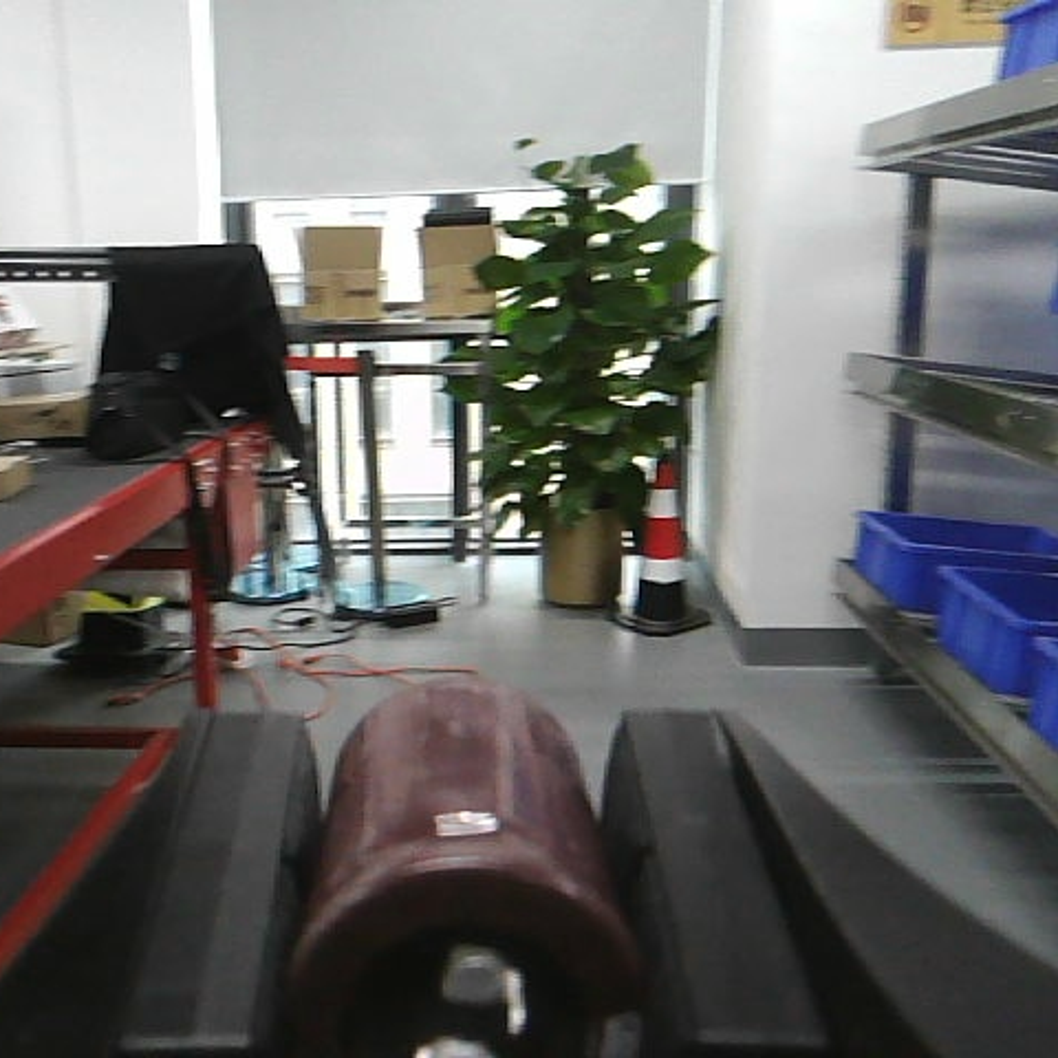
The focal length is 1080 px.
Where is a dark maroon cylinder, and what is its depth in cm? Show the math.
Location: (461, 862)
Edges: (316, 868), (607, 868)
Size in the image = 607 - 316 = 291 px
Actual size ~ 2.5 cm
Distance from the camera = focal length * actual size / size in the image = 1080 * 2.5 / 291 = 9.3 cm
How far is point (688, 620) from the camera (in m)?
3.143
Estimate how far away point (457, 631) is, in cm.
319.5
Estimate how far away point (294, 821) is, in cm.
9.7
